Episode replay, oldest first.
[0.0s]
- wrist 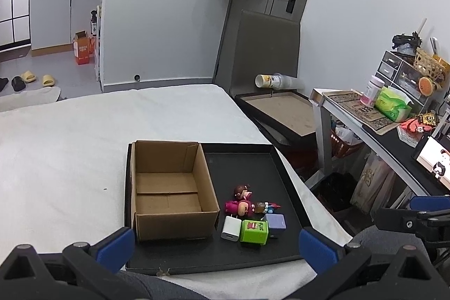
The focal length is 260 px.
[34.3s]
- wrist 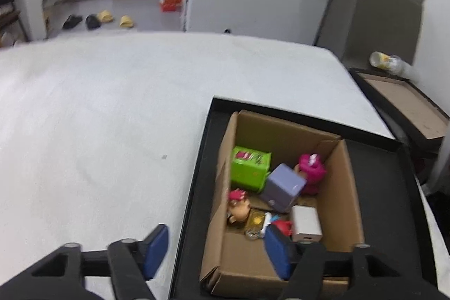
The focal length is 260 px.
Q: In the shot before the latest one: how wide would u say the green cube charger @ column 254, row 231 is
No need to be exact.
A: 6 cm
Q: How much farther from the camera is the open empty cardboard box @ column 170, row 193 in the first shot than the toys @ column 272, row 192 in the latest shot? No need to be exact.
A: 25 cm
